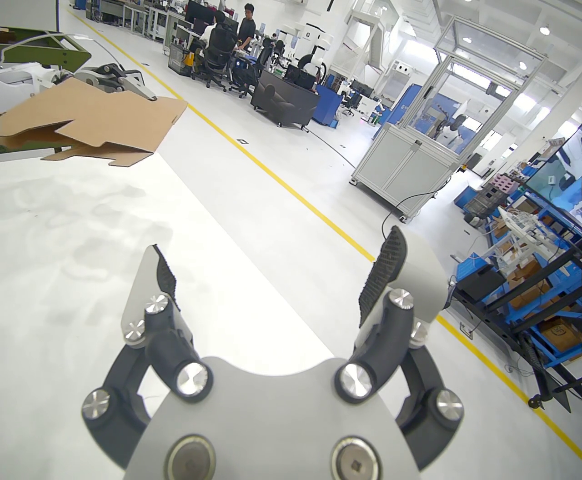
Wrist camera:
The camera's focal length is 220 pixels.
The spot at <439, 355> sits one hundred thirty-seven centimetres from the camera.
The spot at <414, 99> sits two hundred forty-five centimetres from the camera.
The spot at <442, 90> sits two hundred thirty-seven centimetres from the camera.
